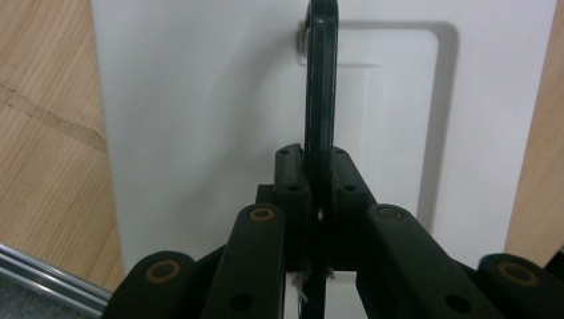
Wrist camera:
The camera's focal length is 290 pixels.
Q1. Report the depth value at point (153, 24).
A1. 15 cm

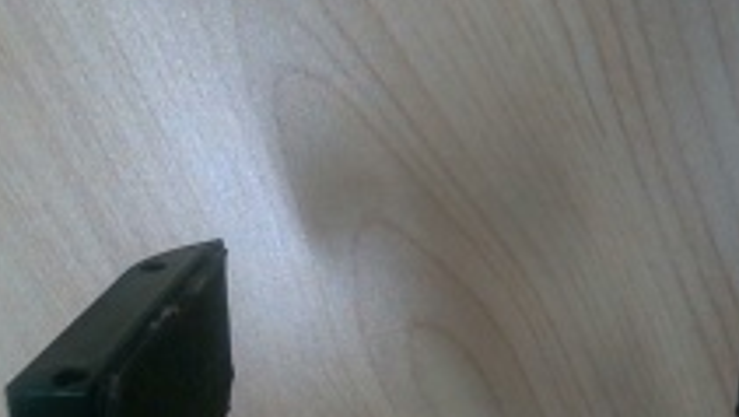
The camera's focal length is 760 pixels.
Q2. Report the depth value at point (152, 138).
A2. 14 cm

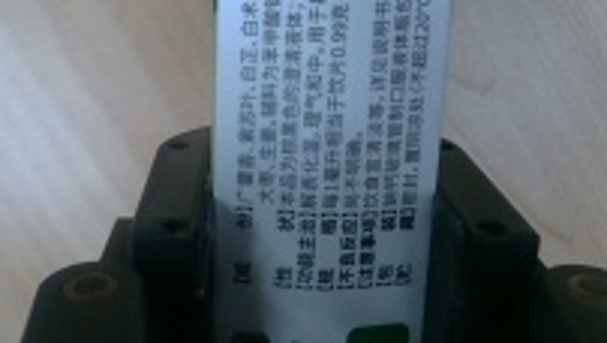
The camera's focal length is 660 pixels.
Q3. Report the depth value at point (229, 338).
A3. 9 cm

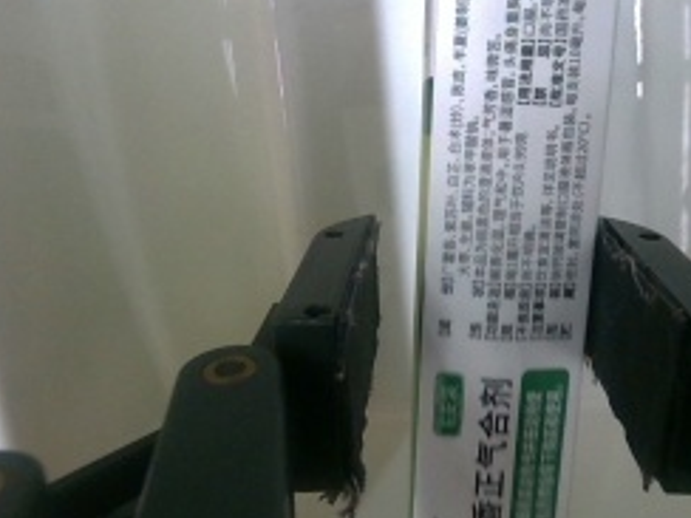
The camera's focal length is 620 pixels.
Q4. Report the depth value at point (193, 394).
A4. 7 cm

